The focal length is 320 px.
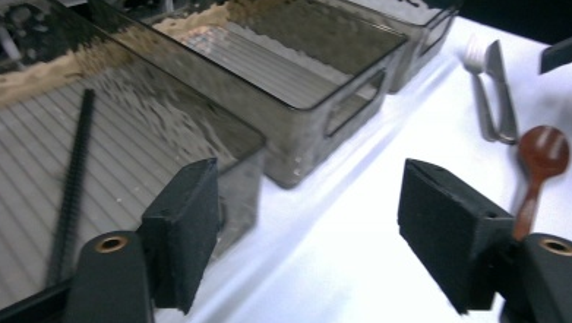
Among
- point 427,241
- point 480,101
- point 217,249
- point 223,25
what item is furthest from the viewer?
point 223,25

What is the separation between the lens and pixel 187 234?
0.073m

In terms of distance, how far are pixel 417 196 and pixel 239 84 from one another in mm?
149

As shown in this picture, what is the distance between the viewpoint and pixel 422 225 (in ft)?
0.286

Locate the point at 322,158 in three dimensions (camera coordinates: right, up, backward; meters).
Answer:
(0.029, 0.002, -0.257)

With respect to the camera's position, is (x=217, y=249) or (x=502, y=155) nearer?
(x=217, y=249)

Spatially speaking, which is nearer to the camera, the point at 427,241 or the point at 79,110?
the point at 427,241

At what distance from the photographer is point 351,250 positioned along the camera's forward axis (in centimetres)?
21.6

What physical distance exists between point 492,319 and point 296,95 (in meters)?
0.241

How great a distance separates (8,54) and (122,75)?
11.1 centimetres

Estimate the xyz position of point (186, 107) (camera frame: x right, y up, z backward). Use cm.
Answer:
(-6.6, 3.6, -21.0)

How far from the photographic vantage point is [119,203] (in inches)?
8.72

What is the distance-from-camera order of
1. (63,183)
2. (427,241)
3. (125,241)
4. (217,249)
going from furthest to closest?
1. (63,183)
2. (217,249)
3. (427,241)
4. (125,241)

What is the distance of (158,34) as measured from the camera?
24.1cm

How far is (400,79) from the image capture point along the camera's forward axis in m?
0.334

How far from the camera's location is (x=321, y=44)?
334 millimetres

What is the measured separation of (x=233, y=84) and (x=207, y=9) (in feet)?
0.795

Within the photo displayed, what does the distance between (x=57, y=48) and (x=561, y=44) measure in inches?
18.54

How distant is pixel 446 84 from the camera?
0.369m

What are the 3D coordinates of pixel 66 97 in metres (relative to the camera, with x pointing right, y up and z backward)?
(-0.205, 0.060, -0.291)

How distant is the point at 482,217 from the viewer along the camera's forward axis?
6.7cm

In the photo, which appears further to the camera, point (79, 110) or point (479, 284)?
point (79, 110)

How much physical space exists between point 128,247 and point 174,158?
201mm
